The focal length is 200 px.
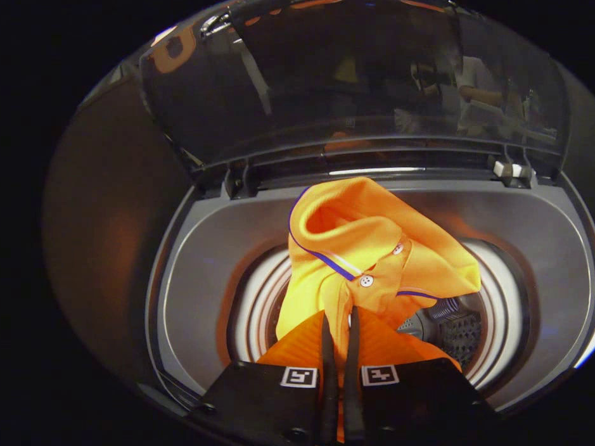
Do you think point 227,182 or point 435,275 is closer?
point 435,275

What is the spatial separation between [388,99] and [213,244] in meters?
0.202

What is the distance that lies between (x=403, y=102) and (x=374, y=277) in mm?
150

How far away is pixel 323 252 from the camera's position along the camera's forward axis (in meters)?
0.135

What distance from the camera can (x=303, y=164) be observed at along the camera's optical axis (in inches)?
6.81

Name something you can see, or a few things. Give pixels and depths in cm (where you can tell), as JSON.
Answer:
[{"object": "orange shirt", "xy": [373, 247], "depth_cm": 12.9}, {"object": "washing machine", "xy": [196, 298]}]

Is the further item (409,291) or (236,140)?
(236,140)

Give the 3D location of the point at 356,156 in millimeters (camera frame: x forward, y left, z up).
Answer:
(157, -47, 65)

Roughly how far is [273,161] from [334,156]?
54mm

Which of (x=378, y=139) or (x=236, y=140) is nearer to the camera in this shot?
(x=378, y=139)

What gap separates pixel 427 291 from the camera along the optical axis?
0.119 m

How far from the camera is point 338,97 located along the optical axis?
4.79 inches

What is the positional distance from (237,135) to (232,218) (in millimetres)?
85

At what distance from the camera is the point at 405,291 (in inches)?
4.88

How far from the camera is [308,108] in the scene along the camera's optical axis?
0.439 ft

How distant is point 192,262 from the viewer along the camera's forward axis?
0.165 metres

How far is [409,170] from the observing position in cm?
14.9

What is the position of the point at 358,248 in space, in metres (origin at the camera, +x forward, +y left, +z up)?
(0.132, -0.041, -0.019)
